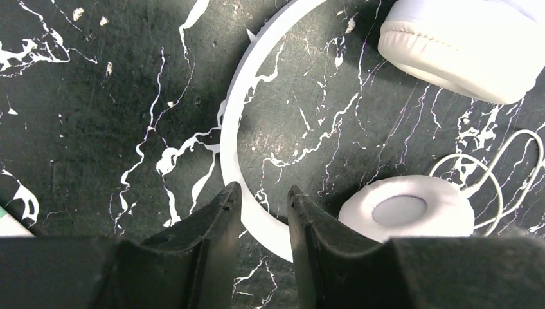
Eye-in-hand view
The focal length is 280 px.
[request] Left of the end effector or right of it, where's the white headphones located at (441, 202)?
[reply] Right, that's it.
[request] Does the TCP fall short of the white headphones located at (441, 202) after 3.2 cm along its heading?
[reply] nope
